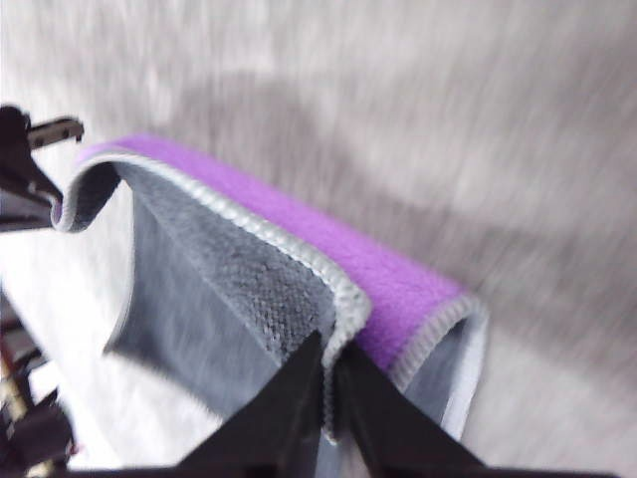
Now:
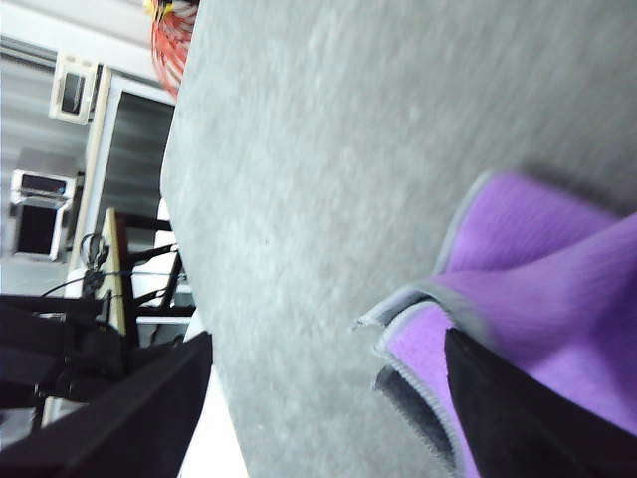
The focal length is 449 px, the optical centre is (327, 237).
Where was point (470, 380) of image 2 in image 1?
on the gripper
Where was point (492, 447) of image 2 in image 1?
on the gripper
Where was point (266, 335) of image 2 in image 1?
[91, 361]
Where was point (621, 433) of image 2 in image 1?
on the gripper
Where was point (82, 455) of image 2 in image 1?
on the gripper
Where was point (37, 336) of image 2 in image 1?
out of view
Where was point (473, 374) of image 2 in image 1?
on the gripper
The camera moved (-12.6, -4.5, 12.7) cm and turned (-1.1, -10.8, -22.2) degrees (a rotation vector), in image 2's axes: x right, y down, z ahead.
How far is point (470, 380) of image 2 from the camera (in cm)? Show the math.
Same point in image 1: it moves with the camera, so can't triangulate
Estimated depth ≈ 10.5 cm
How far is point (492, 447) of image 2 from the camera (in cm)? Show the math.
Same point in image 1: it moves with the camera, so can't triangulate
Estimated depth ≈ 9.6 cm
